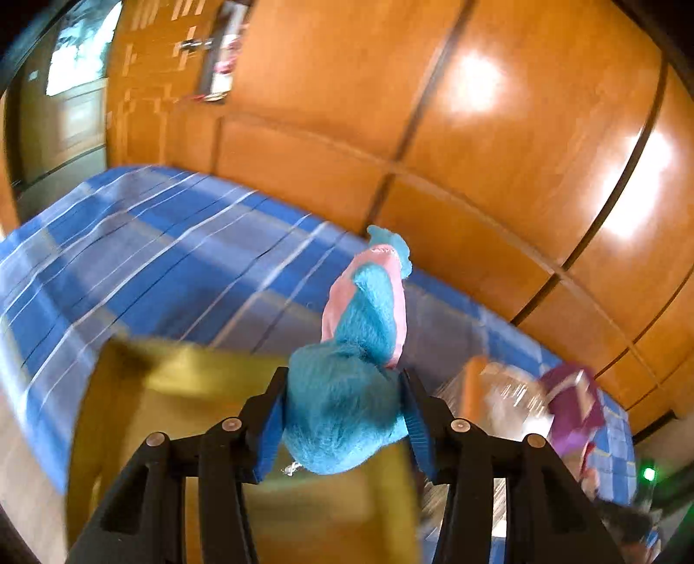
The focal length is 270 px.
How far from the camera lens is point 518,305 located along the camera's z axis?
47.0 cm

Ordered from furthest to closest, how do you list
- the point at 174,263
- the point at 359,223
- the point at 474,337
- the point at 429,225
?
the point at 359,223 > the point at 429,225 > the point at 474,337 > the point at 174,263

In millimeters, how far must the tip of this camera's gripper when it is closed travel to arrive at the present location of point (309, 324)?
194

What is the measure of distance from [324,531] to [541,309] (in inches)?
21.73

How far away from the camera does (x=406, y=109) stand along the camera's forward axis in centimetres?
33.3

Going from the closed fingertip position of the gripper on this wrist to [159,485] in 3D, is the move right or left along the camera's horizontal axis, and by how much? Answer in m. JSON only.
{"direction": "left", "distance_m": 0.048}

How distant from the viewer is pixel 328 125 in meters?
0.386

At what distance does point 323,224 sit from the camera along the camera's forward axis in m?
0.479

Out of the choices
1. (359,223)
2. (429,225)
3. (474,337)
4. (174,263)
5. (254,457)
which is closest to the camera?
(254,457)

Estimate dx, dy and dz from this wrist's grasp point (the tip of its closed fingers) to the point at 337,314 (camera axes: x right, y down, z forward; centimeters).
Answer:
(-0.3, -2.9, -0.7)

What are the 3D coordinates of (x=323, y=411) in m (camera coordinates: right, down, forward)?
(-0.008, 0.040, 0.091)

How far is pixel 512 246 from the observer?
1.332 ft

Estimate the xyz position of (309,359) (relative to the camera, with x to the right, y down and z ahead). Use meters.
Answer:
(-0.015, 0.024, 0.110)

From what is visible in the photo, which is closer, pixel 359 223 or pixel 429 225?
pixel 429 225

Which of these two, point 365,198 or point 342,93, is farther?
point 365,198

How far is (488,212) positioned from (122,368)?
552mm

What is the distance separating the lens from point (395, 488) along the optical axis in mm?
177

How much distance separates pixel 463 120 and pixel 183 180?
562 mm

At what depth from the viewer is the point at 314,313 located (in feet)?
1.094

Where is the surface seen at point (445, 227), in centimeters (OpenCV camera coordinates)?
(17.7, -13.2, 43.5)

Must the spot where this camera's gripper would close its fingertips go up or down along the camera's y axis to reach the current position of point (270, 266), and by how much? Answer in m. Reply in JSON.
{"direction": "up", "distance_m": 0.086}

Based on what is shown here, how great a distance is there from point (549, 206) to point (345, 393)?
1.534 feet

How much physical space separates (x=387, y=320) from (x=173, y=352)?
189 millimetres

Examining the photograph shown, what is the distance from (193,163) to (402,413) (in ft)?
2.259

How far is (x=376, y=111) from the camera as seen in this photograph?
13.71 inches

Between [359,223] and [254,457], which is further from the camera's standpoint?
[359,223]

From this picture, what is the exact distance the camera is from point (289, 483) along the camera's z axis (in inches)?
7.32
